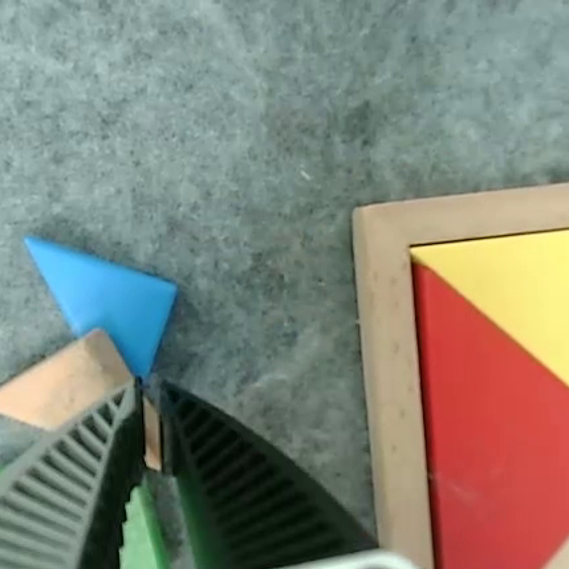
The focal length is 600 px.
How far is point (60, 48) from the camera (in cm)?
13.5
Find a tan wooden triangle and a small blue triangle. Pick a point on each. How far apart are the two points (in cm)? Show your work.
Tan wooden triangle: pixel (69, 381), depth ~ 12.4 cm
Small blue triangle: pixel (105, 295), depth ~ 13.1 cm
Offset across the image ~ 1.9 cm
Depth offset = 13.1 - 12.4 = 0.7 cm
Distance = sqrt(offset across the image**2 + depth offset**2) = sqrt(1.9**2 + 0.7**2) = 2.0 cm
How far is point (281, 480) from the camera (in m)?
0.096
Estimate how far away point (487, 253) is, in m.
0.132
